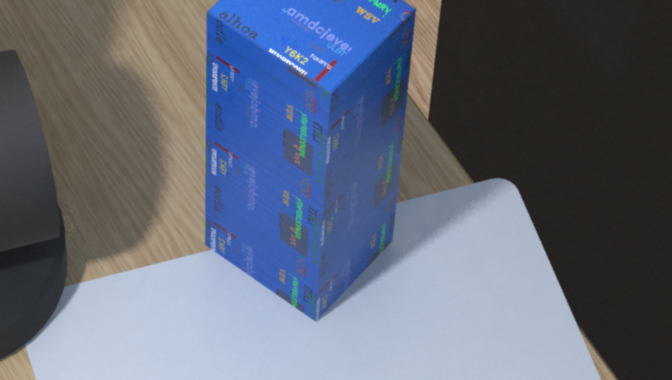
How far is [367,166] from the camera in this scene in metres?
1.523

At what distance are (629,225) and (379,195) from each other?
2.045 ft

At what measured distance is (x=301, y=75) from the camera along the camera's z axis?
1.429 meters

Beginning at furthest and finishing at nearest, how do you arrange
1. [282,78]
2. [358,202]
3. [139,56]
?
[139,56] > [358,202] > [282,78]

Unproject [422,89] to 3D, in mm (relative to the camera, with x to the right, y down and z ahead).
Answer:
(76, -89, 2609)

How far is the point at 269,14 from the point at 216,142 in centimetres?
10.8

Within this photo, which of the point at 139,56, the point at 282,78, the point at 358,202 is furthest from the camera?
the point at 139,56

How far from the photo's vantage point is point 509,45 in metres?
2.217

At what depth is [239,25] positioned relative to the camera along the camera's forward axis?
56.79 inches

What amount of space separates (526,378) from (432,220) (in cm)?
11.1

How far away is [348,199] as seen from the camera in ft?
5.012

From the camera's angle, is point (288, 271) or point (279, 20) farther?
point (288, 271)

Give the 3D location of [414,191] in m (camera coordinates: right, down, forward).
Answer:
(0.044, 0.001, 1.645)

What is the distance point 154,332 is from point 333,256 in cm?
10.8

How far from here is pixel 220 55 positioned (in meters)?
1.467

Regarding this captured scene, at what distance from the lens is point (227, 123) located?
4.952 feet

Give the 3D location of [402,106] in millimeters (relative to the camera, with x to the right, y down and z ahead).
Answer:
(34, -43, 1517)

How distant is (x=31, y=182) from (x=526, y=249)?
0.295m

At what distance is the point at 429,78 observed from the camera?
102.98 inches

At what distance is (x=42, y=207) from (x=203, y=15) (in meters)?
0.250

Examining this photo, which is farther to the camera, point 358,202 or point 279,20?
point 358,202

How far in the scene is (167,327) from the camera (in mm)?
1589
